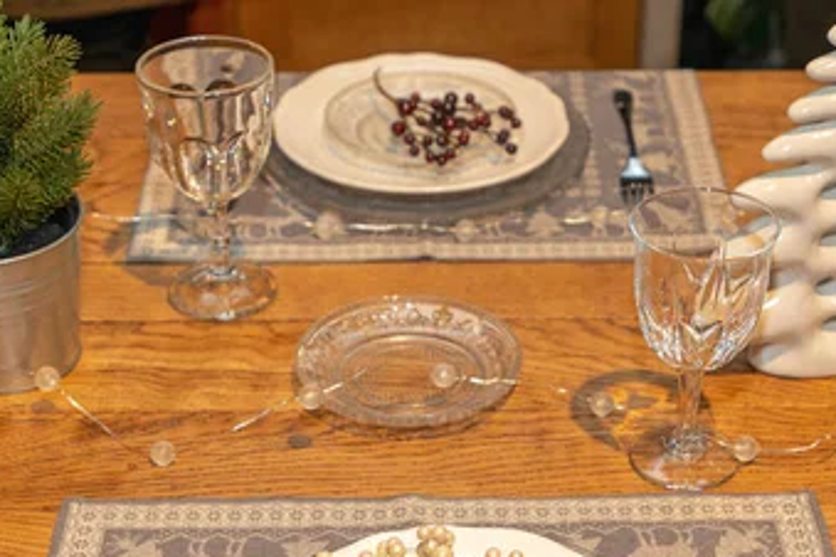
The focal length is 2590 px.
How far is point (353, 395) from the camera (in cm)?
166.3
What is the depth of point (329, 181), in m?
1.867
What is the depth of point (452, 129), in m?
1.887
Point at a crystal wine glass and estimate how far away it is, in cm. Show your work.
Position in the image: (696, 314)
Edge pixels: (679, 489), (708, 188)
Span in the image = √((708 − 679)² + (489 − 188)²) = 302 px
Physical span ≈ 18.5 cm
Depth = focal length × physical span ÷ span in the image = 2590 × 18.5 ÷ 302 = 158.7 cm
